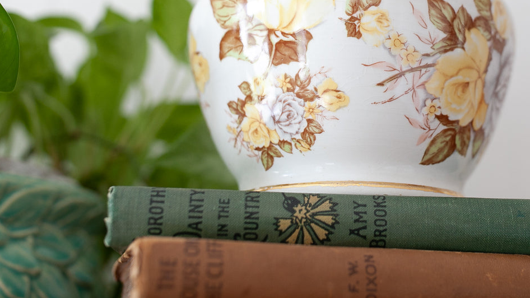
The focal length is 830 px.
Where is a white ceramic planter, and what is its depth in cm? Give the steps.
Location: (350, 47)
Edge pixels: (190, 38), (510, 57)
Apparent size = sqrt((510 - 190)^2 + (57 - 38)^2) = 321 px
Real size ≈ 13.4 cm
Depth = focal length * real size / apparent size = 830 * 13.4 / 321 = 34.6 cm
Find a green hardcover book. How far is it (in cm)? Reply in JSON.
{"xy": [351, 219], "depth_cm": 31.3}
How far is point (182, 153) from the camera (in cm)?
49.4
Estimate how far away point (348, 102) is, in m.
0.338
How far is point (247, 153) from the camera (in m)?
0.358
